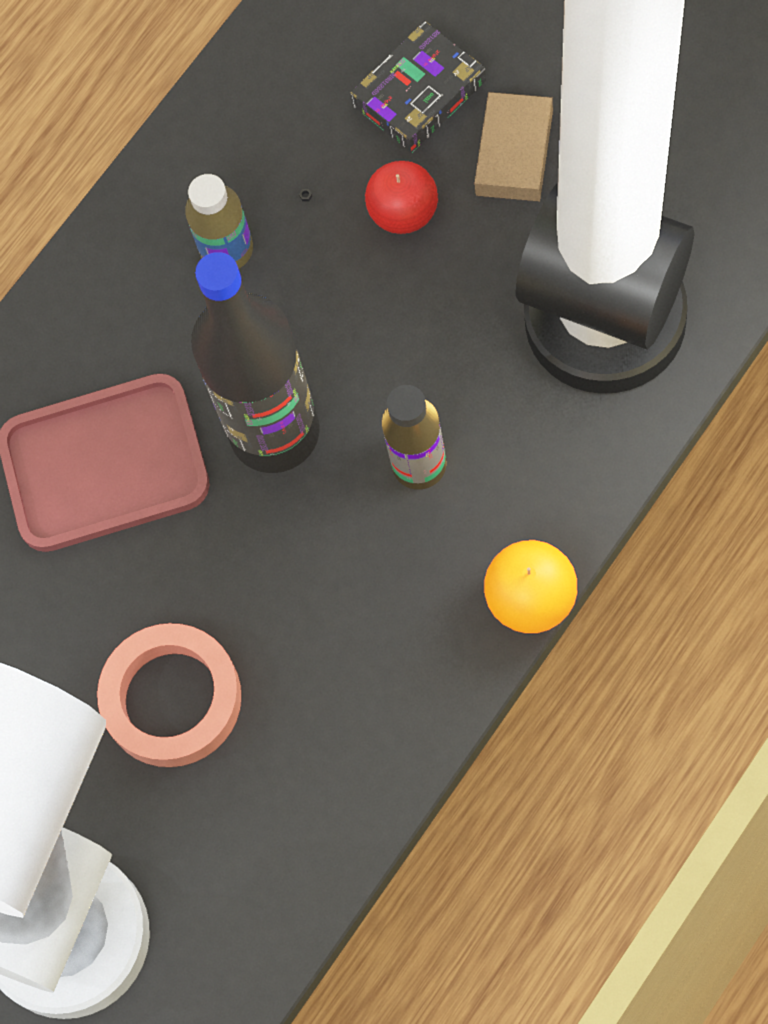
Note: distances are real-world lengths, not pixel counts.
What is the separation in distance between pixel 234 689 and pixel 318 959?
8.68 inches

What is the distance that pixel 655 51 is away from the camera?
60.70 inches

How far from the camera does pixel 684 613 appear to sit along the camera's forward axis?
262.4 cm

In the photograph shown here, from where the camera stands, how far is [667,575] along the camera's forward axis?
2.64 m

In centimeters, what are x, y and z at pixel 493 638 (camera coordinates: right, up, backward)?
(8.7, -10.1, -185.9)

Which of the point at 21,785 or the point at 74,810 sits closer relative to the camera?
the point at 21,785

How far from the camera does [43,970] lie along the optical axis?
1617mm

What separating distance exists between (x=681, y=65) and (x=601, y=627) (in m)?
0.80

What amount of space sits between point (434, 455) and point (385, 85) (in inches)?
14.23

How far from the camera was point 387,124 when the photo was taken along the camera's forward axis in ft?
6.58

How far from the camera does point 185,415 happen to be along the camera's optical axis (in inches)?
76.30

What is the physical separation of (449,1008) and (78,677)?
0.80 metres

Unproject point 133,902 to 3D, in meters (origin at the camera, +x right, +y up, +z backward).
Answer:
(-0.191, -0.298, -1.777)

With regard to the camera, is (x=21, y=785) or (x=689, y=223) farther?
(x=689, y=223)

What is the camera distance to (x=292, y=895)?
5.914ft

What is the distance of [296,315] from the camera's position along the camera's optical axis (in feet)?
6.47

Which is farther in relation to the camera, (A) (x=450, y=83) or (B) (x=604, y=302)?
(A) (x=450, y=83)

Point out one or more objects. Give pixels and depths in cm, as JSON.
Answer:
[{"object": "tray", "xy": [103, 462], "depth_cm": 194.0}]
